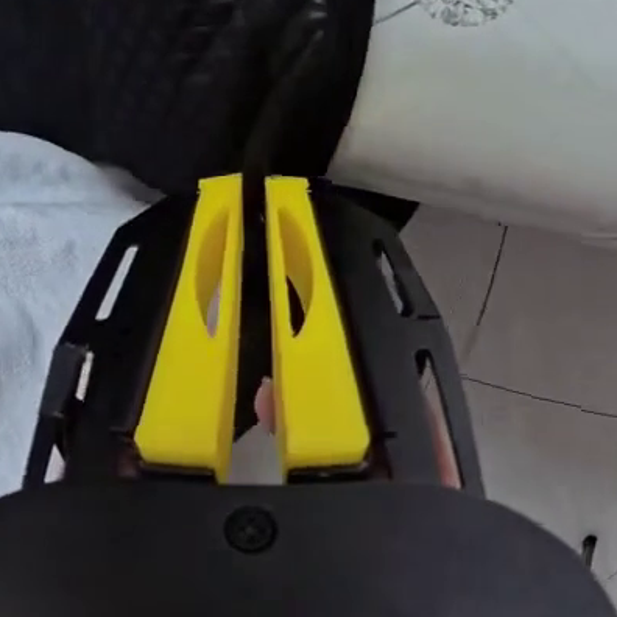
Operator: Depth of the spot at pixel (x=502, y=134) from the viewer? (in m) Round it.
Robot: 0.16
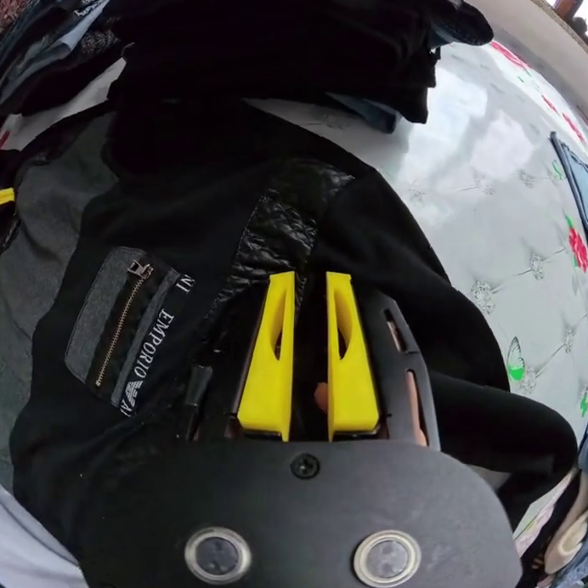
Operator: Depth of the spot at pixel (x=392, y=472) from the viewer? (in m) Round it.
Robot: 0.04
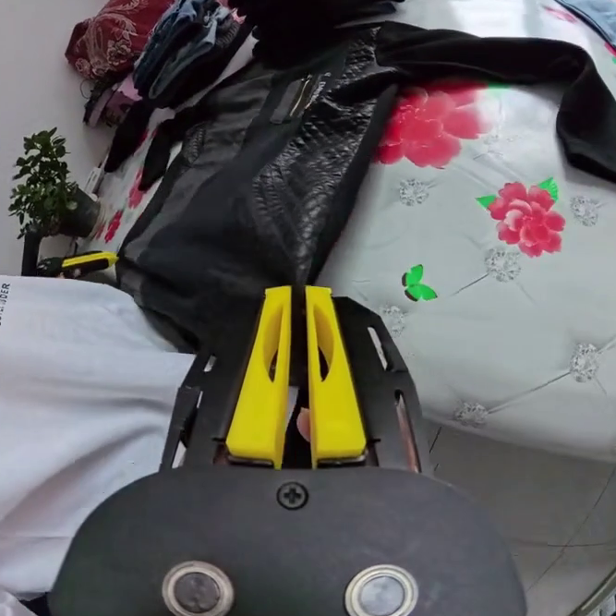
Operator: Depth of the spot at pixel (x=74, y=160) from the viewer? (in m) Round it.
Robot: 1.03
